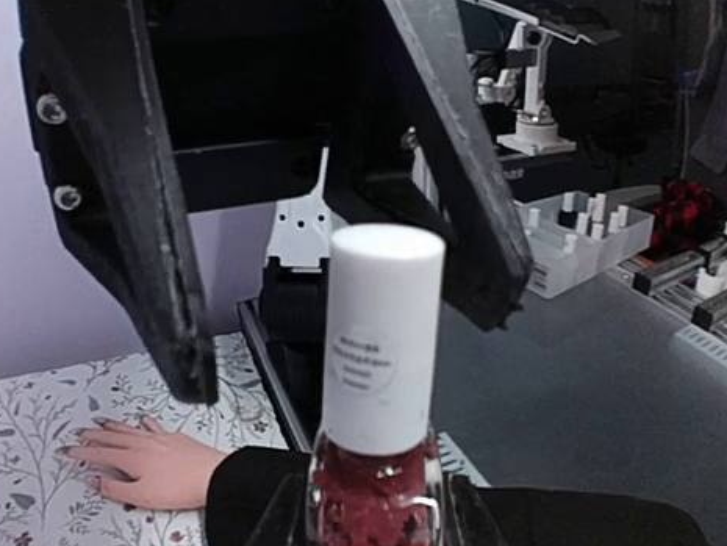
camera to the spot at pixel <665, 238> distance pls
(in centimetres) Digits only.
119.4
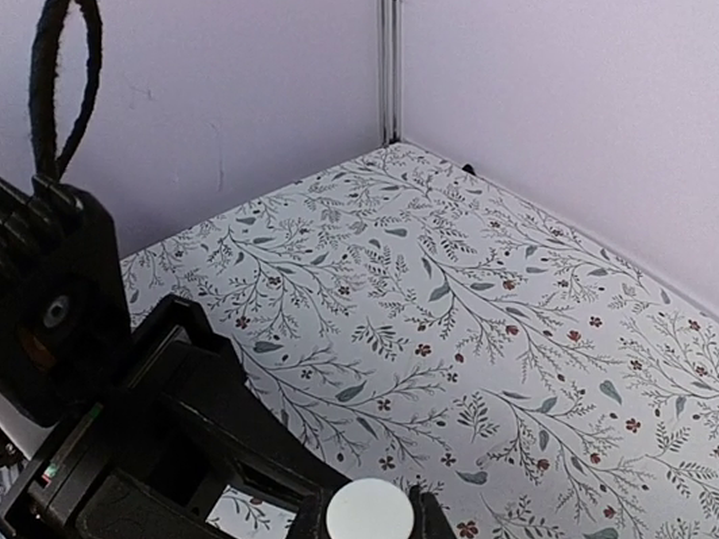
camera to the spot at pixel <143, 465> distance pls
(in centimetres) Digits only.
11.5
